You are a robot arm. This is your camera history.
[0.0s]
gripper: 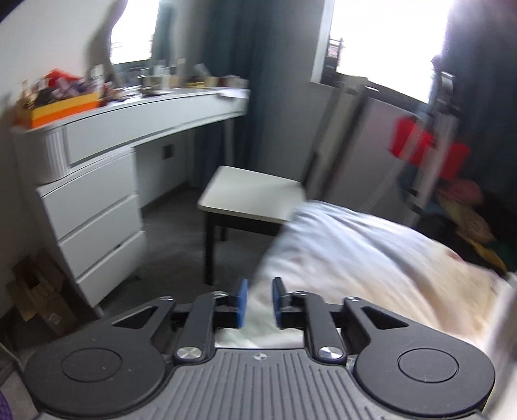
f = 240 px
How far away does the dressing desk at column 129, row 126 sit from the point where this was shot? 72.5 centimetres
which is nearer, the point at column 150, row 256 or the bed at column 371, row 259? The bed at column 371, row 259
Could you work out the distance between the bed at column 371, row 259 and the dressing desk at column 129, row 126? 85.2 centimetres
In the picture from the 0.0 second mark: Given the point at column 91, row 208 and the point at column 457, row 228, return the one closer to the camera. The point at column 91, row 208
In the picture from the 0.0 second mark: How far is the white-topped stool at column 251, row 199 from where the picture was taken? 95.4 centimetres
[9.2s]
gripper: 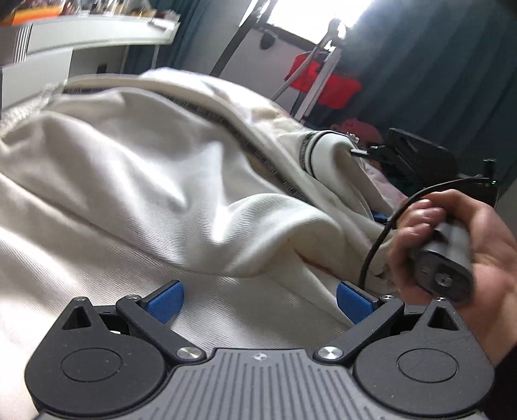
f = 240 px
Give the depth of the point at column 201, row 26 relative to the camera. 131.5 centimetres
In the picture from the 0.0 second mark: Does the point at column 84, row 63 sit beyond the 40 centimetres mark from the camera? Yes
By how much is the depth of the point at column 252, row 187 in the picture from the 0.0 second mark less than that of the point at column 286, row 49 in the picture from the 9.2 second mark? 30.6 centimetres
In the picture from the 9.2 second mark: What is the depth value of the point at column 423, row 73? 108.2 centimetres
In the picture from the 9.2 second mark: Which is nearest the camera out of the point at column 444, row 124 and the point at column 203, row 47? The point at column 444, row 124
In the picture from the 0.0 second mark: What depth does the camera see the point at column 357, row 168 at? 146.4 centimetres
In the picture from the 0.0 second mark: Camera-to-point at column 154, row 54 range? 105.8 centimetres
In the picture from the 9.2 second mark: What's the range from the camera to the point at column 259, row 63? 144.2 centimetres
